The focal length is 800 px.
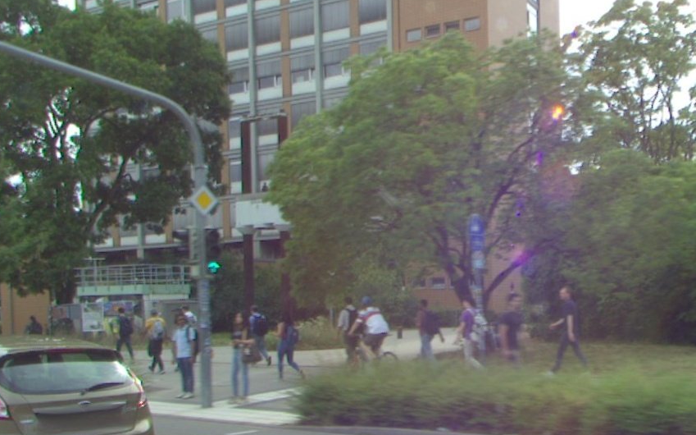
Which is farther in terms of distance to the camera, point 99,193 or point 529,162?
point 99,193

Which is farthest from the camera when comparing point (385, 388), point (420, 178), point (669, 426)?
point (420, 178)

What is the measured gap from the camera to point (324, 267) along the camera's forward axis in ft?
63.2

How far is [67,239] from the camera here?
44.2 metres

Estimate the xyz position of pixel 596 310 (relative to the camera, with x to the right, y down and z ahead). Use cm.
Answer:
(874, 308, 2736)

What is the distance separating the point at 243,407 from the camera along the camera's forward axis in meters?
14.6

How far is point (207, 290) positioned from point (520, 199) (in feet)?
98.0

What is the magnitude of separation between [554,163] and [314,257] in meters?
7.18

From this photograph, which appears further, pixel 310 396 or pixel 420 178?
pixel 420 178

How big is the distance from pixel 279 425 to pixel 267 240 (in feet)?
193

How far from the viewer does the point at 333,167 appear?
57.8 feet

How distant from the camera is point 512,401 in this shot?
9.91 metres

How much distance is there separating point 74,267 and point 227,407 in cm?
3118

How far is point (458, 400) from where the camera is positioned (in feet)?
34.5

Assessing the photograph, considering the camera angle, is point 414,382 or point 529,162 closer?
point 414,382

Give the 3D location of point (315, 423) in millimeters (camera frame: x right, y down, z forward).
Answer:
(-498, 3003, 12164)

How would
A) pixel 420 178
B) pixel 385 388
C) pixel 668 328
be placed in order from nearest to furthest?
pixel 385 388
pixel 420 178
pixel 668 328

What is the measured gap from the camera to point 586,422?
9.04 m

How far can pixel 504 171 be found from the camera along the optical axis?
20.7m

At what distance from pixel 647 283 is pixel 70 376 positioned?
67.3 ft

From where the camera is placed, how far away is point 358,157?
55.0 ft

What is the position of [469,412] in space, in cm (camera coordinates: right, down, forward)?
(162, 250, 1052)

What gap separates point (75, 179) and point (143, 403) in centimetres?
3963
